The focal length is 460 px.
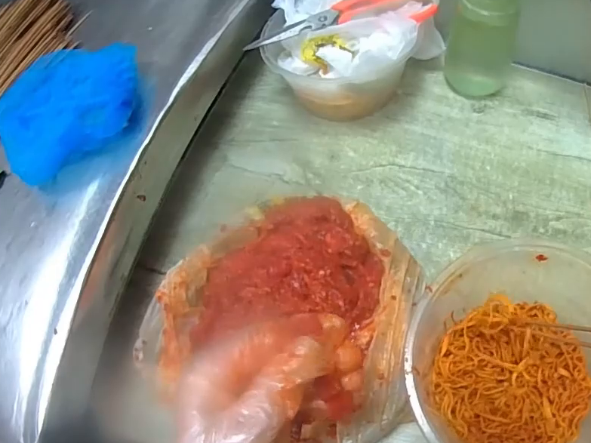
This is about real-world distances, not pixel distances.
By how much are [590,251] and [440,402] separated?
0.221 metres

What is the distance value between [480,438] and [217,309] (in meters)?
0.233

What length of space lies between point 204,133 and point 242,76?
9.4 centimetres

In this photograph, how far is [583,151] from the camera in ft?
1.451

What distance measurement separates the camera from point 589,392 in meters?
0.280

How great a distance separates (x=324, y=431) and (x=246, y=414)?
0.402ft

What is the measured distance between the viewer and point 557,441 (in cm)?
26.7

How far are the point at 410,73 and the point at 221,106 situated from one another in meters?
0.232

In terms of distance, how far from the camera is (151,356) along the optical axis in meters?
0.392

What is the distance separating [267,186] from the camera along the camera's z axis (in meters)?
0.493

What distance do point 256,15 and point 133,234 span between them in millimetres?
279

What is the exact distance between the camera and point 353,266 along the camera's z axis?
0.357 m

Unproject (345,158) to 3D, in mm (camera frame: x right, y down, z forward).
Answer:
(52, -67, 490)

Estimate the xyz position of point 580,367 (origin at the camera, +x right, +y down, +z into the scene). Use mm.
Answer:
(215, 109, 291)

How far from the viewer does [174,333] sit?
363 mm

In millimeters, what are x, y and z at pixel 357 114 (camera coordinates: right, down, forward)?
(63, -118, 500)

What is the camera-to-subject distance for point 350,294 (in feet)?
1.151

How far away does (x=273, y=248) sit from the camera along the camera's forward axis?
0.379 meters
